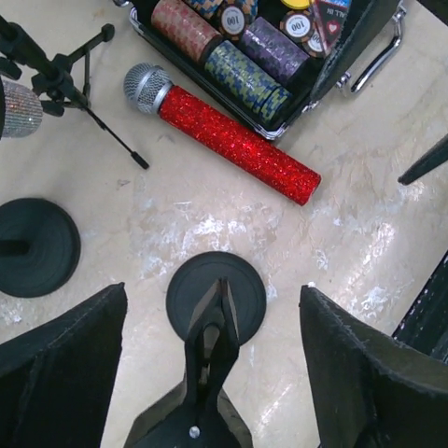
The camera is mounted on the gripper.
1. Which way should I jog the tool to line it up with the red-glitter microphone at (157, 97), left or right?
left
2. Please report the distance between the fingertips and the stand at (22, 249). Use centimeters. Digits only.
34.3
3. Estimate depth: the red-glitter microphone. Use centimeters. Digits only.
41.0
